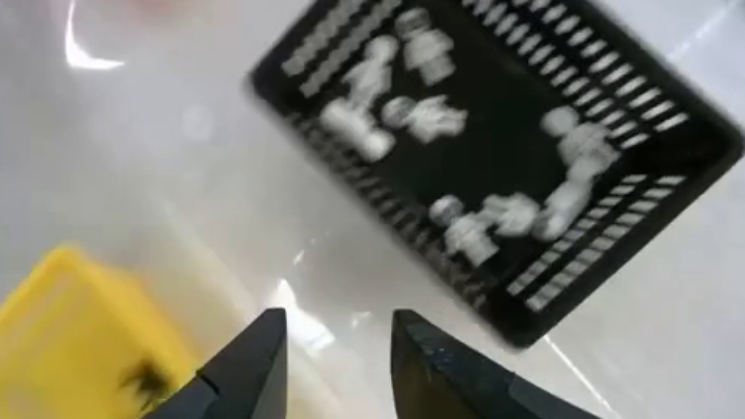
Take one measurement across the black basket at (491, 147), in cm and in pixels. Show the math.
Real size ≈ 11.3 cm
Edge pixels: (384, 224), (599, 5)
Size in pixels = √((599 - 384)² + (224 - 5)²) = 307 px
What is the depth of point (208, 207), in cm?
27.1
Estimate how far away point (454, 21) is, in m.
0.240
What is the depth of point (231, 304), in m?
0.270
